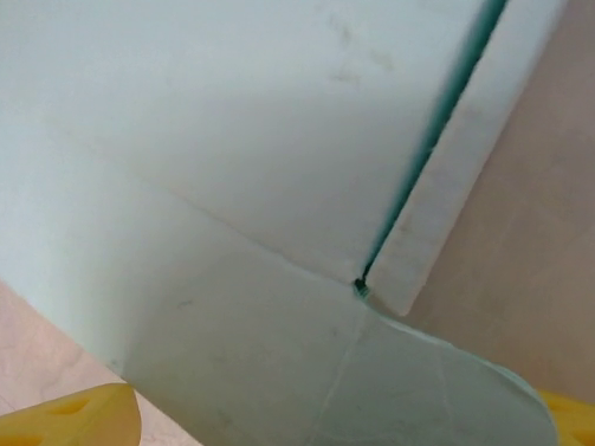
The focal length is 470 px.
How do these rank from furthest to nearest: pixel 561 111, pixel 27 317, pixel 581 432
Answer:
pixel 27 317 → pixel 561 111 → pixel 581 432

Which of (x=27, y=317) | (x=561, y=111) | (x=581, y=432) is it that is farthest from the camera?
(x=27, y=317)

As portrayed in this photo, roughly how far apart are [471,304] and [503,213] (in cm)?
2.0

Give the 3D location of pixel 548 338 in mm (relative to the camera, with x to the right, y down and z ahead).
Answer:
(51, 24, 93)

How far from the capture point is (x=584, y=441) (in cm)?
6.8

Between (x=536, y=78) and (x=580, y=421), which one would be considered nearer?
(x=580, y=421)

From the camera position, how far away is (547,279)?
93 mm

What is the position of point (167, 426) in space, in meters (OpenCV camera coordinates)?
(-0.039, 0.061, 0.138)

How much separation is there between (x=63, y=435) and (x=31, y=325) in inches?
4.31

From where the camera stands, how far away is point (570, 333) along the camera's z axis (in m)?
0.092

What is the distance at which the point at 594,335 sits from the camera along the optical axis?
0.090 metres

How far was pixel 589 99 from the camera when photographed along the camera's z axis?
0.290 feet

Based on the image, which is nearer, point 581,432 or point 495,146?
point 581,432

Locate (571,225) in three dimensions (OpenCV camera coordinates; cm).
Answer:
(5.4, 0.0, 9.1)

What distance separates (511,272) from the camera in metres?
0.096

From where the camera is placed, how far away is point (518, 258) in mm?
95

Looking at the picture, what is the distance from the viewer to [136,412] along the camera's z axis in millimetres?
93

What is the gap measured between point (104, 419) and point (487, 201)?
0.084 metres

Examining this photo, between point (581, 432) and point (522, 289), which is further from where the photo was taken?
point (522, 289)

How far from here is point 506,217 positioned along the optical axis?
9.6 centimetres

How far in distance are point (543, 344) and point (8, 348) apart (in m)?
0.174

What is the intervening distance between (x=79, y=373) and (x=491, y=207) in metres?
0.136
